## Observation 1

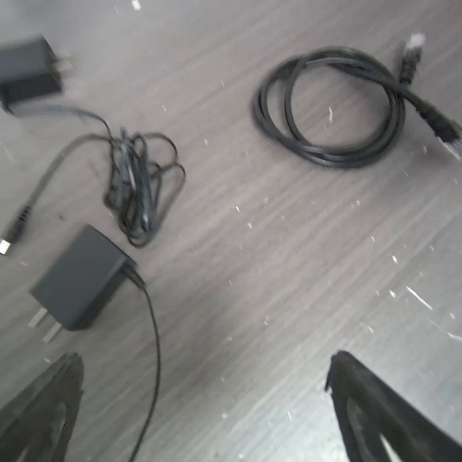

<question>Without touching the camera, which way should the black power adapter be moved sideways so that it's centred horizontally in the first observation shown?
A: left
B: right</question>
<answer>B</answer>
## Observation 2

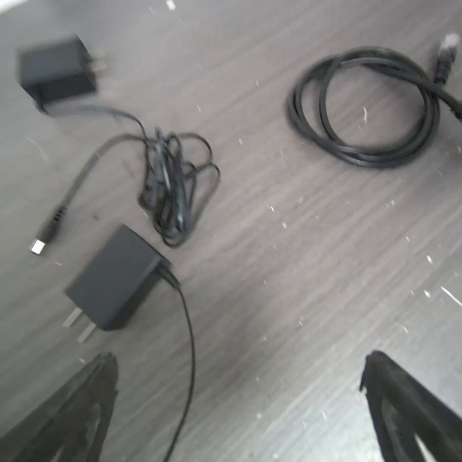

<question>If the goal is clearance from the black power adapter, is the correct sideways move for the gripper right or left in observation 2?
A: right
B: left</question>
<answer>A</answer>
